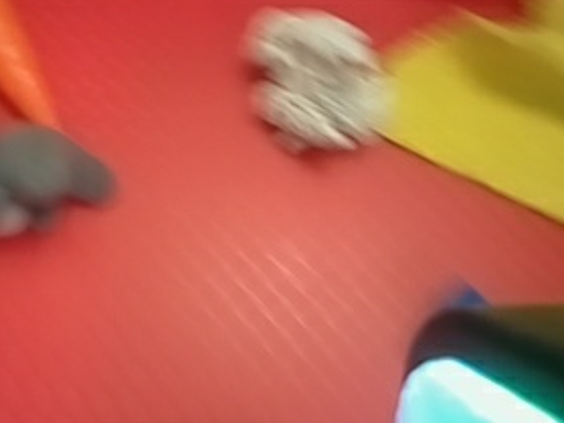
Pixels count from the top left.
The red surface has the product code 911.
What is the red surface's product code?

The red surface's product code is 911.

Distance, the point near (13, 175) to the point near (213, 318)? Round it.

Roughly 10 cm.

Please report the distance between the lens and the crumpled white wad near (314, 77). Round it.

29 cm, roughly.

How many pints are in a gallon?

8 pints

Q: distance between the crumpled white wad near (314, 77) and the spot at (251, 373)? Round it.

~12 cm

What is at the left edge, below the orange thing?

A rounded, soft-looking grey object

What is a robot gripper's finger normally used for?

It is used for grasping and holding objects.

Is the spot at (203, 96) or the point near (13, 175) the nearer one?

The point near (13, 175) is closer to the camera.

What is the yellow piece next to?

The yellow piece is next to a crumpled whitish wad.

